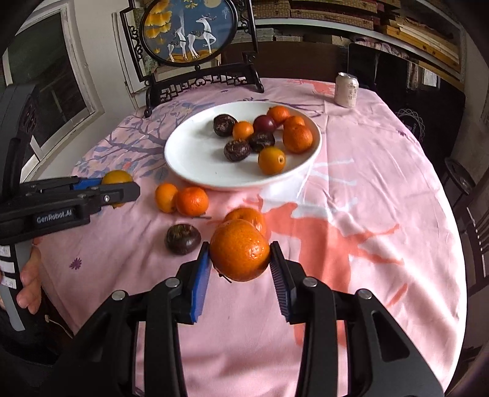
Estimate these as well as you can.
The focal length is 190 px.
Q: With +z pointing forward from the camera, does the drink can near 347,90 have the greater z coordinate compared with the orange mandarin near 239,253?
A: yes
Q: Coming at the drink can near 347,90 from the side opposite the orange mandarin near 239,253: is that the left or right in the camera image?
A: right
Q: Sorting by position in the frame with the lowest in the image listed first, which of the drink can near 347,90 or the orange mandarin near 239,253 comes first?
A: the orange mandarin
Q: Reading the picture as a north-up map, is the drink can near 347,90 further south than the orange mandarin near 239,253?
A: no
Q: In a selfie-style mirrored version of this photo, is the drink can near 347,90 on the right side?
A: no
